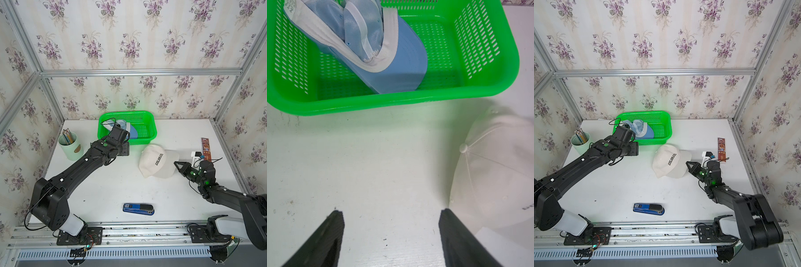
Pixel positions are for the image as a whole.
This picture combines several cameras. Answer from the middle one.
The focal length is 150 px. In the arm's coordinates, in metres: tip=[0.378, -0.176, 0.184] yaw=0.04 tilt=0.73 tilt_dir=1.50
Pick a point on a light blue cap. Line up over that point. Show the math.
Light blue cap: at (390, 65)
Spot straight below the gripper: (383, 189)
Gap right in the picture ≈ 0.010 m
Gap up in the picture ≈ 0.224 m
Picture right, in the arm's axes = (cos(yaw), sin(yaw)) = (cos(0.04), sin(0.04)) = (0.999, 0.040)
Picture up, in the arm's axes = (-sin(yaw), cos(yaw)) = (-0.040, 0.999)
Move = gap right * picture right + gap up * picture up = 0.010 * (0.999, 0.040) + 0.224 * (-0.040, 0.999) = (0.001, 0.224) m
Target = tip + move = (0.378, -0.176) + (0.001, 0.224) = (0.379, 0.048) m
Distance to move = sqrt(0.001^2 + 0.224^2) = 0.224 m
Lined up already (within 0.02 m)? 0.224 >= 0.02, so no
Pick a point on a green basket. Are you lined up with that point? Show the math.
Green basket: at (389, 102)
Spot straight below the gripper: (383, 189)
Gap right in the picture ≈ 0.002 m
Gap up in the picture ≈ 0.110 m
Picture right, in the arm's axes = (cos(yaw), sin(yaw)) = (cos(0.04), sin(0.04)) = (0.999, 0.040)
Picture up, in the arm's axes = (-sin(yaw), cos(yaw)) = (-0.040, 0.999)
Move = gap right * picture right + gap up * picture up = 0.002 * (0.999, 0.040) + 0.110 * (-0.040, 0.999) = (-0.002, 0.110) m
Target = tip + move = (0.378, -0.176) + (-0.002, 0.110) = (0.376, -0.066) m
Distance to move = sqrt((-0.002)^2 + 0.110^2) = 0.110 m
Lined up (within 0.02 m)? 0.110 >= 0.02, so no
